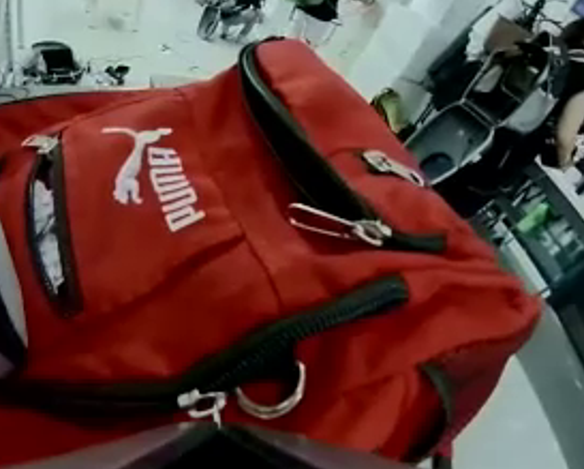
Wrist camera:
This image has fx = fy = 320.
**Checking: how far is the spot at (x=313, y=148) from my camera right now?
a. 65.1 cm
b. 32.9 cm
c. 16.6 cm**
c. 16.6 cm

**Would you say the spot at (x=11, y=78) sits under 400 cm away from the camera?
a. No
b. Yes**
b. Yes

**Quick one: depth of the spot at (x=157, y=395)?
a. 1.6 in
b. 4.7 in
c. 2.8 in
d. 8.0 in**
b. 4.7 in

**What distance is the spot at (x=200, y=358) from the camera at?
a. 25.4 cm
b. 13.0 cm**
b. 13.0 cm

